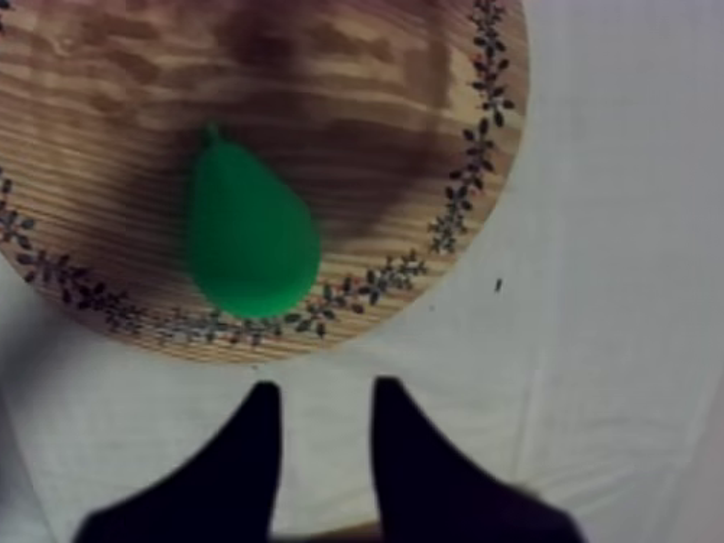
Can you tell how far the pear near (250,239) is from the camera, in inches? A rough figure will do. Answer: ~9 inches
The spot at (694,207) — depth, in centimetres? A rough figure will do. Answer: ~34 centimetres
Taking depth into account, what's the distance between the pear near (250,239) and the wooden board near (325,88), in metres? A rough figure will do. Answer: ~0.09 metres
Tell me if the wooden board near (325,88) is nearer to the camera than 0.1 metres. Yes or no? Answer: no
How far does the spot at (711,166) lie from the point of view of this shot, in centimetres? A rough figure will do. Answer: ~34 centimetres
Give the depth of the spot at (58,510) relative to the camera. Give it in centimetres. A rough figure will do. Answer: ~30 centimetres
